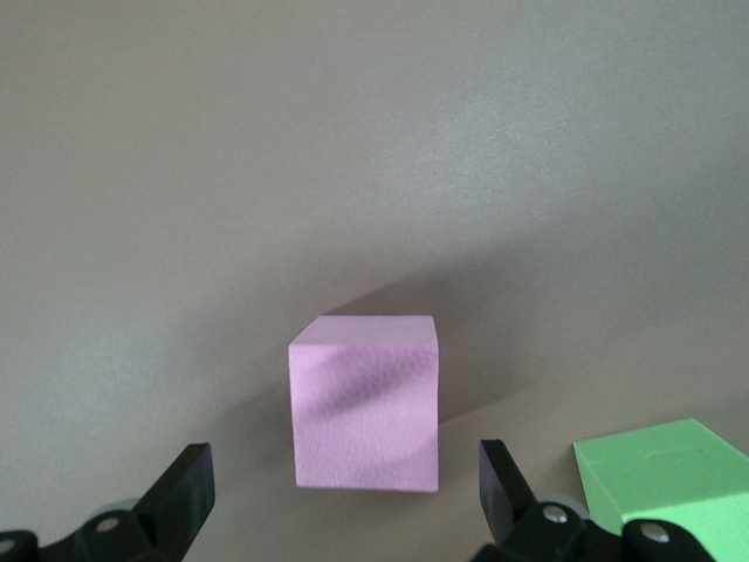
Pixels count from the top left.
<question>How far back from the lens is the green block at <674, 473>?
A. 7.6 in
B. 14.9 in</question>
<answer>A</answer>
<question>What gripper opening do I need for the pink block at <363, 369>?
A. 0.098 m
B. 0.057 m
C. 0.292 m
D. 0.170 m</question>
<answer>B</answer>
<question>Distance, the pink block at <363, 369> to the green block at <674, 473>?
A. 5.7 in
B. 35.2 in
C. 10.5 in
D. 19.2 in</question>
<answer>A</answer>
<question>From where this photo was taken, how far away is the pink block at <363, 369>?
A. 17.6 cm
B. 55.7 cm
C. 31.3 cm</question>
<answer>A</answer>
